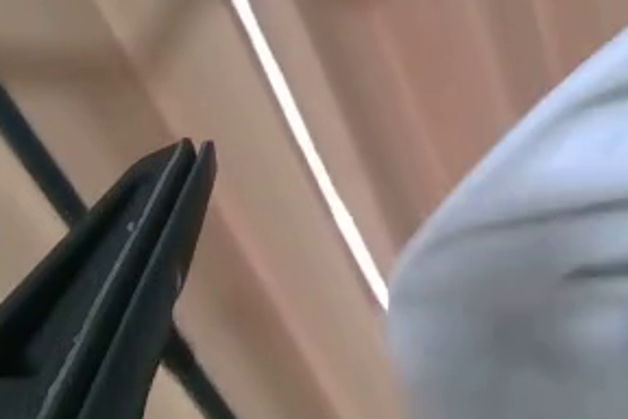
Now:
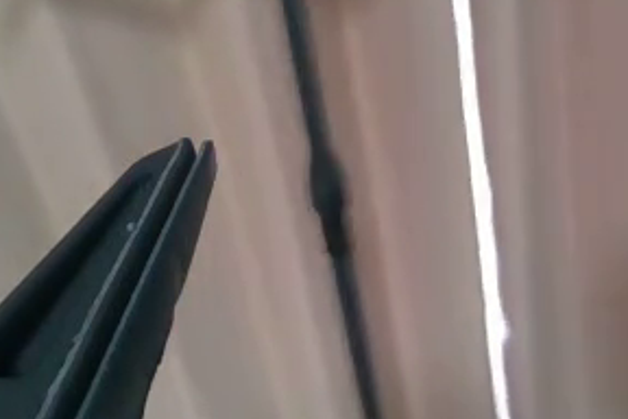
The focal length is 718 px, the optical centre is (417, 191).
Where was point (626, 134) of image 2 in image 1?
[489, 135]
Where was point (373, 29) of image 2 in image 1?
[186, 96]
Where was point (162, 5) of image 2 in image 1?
out of view
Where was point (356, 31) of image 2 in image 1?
[169, 101]
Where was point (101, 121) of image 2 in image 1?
out of view
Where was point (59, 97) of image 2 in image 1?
out of view
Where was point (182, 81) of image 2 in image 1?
out of view
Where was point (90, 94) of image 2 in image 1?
out of view
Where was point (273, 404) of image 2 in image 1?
out of view
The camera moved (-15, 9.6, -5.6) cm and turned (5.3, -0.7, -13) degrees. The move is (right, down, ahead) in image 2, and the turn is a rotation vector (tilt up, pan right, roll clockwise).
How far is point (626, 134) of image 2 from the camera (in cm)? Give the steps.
Same point in image 1: (489, 135)
Lens distortion: small
Without the rotation = (489, 135) rotated by (-5.3, 0.7, 13) degrees = (501, 220)
Disparity in x = 501 - 626 = -125 px
Pixels from centre = 501 - 417 = 84 px
Depth = (focal length * move right - pixels from centre * move ahead) / disparity = (718 * (-15) - 84 * (-5.6)) / (-125) = (-10770 - (-470.4)) / (-125) = -10299.6 / (-125) = 82.4 cm
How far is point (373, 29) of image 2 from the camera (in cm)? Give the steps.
Same point in image 1: (186, 96)
Lens distortion: small
Without the rotation = (186, 96) rotated by (-5.3, 0.7, 13) degrees = (217, 115)
Disparity in x = 217 - 373 = -156 px
Pixels from centre = 217 - 417 = -200 px
Depth = (focal length * move right - pixels from centre * move ahead) / disparity = (718 * (-15) - (-200) * (-5.6)) / (-156) = (-10770 - 1120) / (-156) = -11890 / (-156) = 76.2 cm
